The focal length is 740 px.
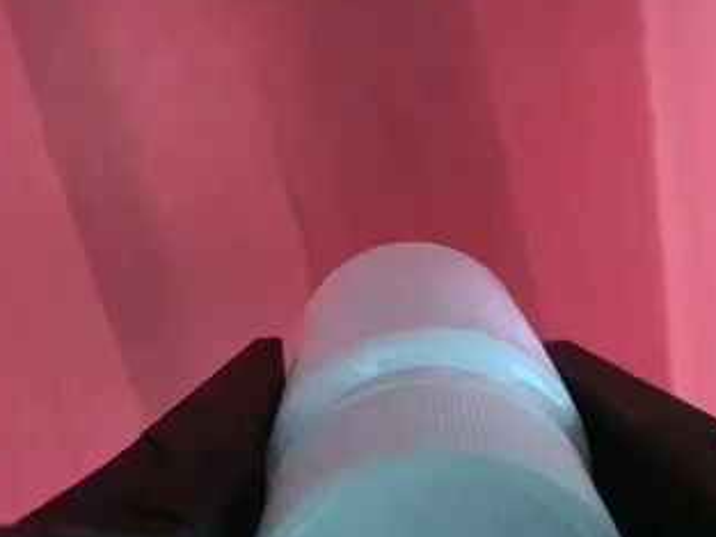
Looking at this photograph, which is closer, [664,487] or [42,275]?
[664,487]

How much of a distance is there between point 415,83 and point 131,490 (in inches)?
4.14

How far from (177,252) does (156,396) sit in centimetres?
3.3

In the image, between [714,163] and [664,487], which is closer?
[664,487]

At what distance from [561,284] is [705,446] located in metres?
0.086

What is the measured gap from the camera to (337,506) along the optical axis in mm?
66

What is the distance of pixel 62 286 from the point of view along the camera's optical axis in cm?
15.7

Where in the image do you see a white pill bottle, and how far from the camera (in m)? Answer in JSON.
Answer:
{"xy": [415, 343], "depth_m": 0.083}

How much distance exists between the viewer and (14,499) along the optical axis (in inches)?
6.61

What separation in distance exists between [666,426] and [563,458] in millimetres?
14

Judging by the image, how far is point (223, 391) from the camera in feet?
0.284

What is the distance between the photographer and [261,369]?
9.5 centimetres

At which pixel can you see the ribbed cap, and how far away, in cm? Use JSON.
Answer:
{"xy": [415, 398], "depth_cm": 7.4}

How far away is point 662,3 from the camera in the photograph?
14.4 centimetres

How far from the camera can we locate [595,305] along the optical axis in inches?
6.19

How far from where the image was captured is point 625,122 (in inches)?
5.85

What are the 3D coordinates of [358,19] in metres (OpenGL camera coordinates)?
(0.000, 0.049, -0.144)

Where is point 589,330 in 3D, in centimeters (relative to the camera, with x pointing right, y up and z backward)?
(4.9, -1.3, -15.8)

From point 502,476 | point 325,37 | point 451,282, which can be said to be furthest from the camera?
point 325,37
